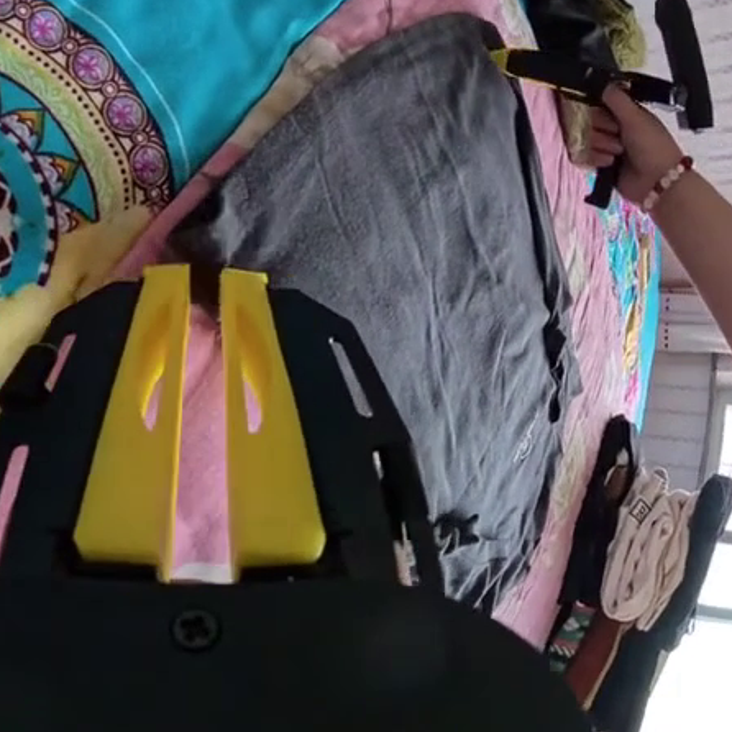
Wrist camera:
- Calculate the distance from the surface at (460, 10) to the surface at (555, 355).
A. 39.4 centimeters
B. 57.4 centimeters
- A.
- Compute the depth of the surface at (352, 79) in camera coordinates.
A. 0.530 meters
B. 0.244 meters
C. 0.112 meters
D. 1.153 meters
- B.
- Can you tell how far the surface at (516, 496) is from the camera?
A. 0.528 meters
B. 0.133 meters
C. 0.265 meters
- A.
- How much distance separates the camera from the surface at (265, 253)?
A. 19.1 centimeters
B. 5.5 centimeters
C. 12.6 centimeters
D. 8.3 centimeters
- A.
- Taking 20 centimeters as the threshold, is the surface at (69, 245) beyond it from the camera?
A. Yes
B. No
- B.
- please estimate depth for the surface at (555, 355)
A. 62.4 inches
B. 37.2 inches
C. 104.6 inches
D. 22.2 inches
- D.
